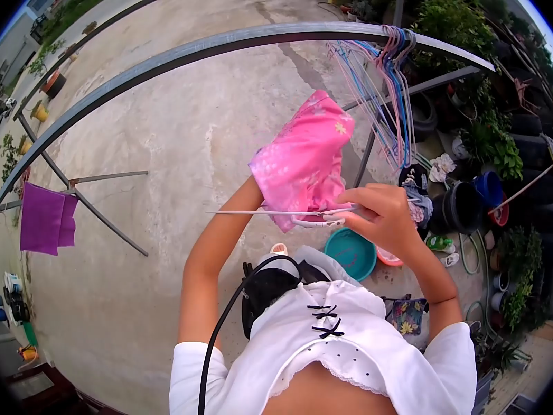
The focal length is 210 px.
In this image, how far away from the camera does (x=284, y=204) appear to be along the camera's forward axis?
0.316 m

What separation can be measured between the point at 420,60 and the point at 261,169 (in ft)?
6.301

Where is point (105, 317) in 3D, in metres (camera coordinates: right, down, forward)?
(-1.581, 1.021, 1.275)

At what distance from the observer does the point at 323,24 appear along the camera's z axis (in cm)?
21.9

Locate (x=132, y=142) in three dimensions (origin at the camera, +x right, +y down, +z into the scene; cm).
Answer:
(-140.1, -62.5, 166.0)

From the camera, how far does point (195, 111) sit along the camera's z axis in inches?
64.68

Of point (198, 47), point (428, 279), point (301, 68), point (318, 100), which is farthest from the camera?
point (301, 68)

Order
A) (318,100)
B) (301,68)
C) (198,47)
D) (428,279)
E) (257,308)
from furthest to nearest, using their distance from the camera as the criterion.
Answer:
(301,68) → (257,308) → (318,100) → (428,279) → (198,47)

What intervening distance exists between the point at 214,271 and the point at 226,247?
0.140ft

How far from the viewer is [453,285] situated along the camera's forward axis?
251 mm

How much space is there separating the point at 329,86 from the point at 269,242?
4.771 feet

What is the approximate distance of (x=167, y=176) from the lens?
151.4 cm

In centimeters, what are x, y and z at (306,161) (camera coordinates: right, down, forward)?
(4.2, -6.5, 29.8)

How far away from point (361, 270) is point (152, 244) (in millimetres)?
1535

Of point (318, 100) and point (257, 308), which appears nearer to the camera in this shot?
point (318, 100)

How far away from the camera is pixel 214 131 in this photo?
1.557 m

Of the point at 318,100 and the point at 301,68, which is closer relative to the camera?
the point at 318,100

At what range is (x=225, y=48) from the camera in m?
0.228

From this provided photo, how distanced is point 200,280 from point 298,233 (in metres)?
1.172

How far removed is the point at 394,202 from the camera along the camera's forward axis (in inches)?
7.86

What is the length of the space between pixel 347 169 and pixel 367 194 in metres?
1.412

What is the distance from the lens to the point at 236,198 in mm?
329

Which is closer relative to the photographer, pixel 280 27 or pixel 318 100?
pixel 280 27
